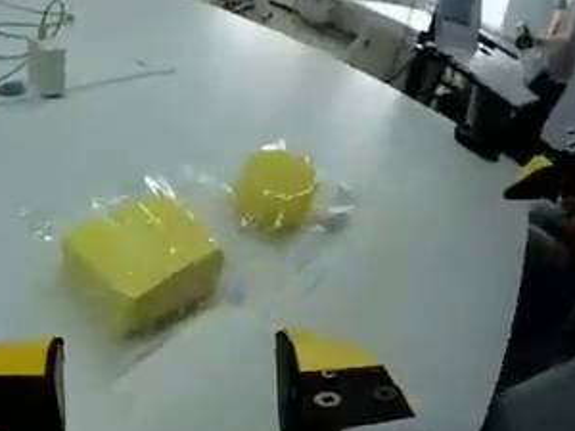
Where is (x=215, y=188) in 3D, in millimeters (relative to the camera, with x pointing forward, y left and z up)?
(385, 69, 26)

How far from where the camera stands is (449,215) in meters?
0.50

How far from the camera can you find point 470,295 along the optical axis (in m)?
0.39

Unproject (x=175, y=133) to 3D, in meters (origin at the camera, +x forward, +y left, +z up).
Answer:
(0.437, 0.125, 0.092)

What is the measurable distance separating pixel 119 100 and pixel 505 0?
4657 millimetres

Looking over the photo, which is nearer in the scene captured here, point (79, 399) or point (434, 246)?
point (79, 399)

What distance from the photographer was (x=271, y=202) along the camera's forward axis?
1.136ft

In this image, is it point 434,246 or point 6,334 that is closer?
point 6,334

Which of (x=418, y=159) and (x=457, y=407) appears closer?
(x=457, y=407)

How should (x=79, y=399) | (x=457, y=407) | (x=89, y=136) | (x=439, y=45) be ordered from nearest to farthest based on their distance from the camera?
(x=79, y=399)
(x=457, y=407)
(x=89, y=136)
(x=439, y=45)

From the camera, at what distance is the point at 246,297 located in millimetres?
300

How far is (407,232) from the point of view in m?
0.44

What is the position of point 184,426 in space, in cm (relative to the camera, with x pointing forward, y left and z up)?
(21.0, 5.0, -12.5)

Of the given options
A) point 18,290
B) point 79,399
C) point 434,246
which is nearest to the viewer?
point 79,399

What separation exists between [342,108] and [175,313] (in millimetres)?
485

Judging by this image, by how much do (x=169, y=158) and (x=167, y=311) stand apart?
0.19 meters

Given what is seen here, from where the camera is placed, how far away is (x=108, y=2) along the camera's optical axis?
0.79m

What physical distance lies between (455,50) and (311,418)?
1.03 meters

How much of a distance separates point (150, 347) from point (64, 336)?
55 mm

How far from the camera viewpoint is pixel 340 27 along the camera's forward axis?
4446 mm

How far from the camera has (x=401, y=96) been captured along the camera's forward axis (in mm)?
819

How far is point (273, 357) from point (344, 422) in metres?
0.21

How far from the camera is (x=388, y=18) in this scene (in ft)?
6.75
